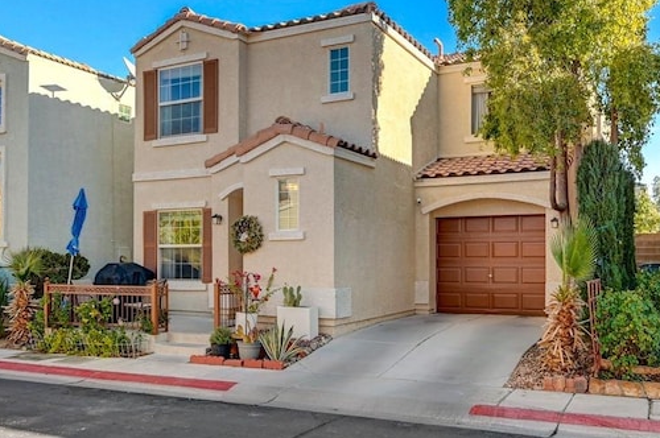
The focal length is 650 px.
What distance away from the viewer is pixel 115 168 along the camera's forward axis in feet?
66.8

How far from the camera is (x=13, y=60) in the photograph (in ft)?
59.9

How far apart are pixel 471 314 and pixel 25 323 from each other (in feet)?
33.9

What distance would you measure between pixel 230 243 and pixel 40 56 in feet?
27.0

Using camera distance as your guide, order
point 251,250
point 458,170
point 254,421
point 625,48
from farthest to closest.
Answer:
1. point 458,170
2. point 251,250
3. point 625,48
4. point 254,421

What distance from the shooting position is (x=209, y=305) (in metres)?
16.1

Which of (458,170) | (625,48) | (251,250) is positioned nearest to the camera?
(625,48)

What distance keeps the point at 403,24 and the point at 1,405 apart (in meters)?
12.1

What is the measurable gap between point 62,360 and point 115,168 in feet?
28.3

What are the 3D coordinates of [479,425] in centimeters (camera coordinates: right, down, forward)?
(190, 262, 836)

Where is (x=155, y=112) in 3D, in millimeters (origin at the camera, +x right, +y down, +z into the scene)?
(-4625, -2813, 17189)

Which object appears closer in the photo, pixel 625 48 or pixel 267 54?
pixel 625 48

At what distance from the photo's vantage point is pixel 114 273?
14918 mm

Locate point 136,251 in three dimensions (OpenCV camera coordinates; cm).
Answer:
(-506, 84, 1712)

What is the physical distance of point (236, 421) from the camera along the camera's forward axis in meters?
8.63

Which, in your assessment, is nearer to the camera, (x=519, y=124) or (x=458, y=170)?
(x=519, y=124)

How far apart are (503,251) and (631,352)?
6.21 m

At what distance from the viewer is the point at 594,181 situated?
37.0 feet

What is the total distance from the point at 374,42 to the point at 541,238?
5970 mm

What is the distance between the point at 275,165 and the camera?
528 inches

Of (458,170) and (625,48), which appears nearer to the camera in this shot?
(625,48)

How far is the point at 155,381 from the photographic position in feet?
36.6

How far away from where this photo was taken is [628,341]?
31.4ft
